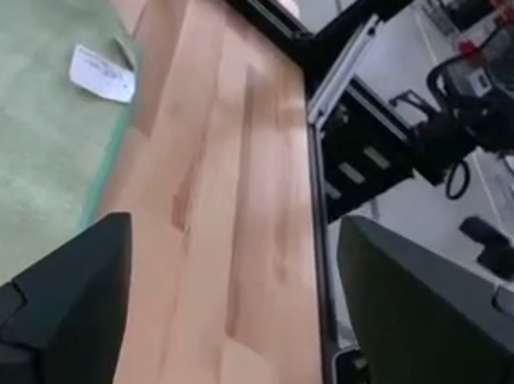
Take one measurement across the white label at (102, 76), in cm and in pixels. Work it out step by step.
Real size ≈ 5.6 cm
Edge pixels: (70, 60), (134, 92)
Apparent size = √((134 - 70)² + (92 - 60)²) = 72 px
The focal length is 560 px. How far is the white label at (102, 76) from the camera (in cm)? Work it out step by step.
Distance = focal length × real size / apparent size = 560 × 5.6 / 72 = 43.6 cm
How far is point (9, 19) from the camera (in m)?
0.391
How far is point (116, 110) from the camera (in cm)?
41.5
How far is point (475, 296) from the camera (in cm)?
7.1
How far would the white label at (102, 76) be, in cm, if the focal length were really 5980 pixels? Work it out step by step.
Distance = focal length × real size / apparent size = 5980 × 5.6 / 72 = 465.1 cm
